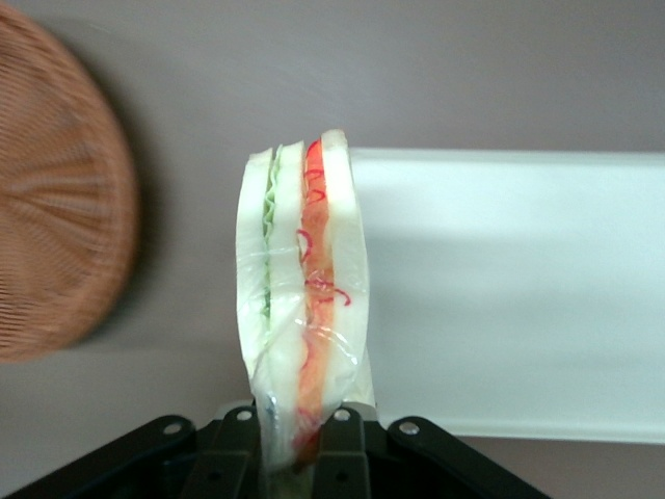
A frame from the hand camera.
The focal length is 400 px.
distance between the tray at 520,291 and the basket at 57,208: 16.3 inches
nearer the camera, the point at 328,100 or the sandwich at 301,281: the sandwich at 301,281
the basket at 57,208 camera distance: 13.7 inches
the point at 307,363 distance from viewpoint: 5.1 inches
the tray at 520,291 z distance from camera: 14.2 inches
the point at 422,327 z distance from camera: 14.6 inches
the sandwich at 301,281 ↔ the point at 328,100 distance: 9.2 inches
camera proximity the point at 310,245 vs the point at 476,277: the point at 310,245
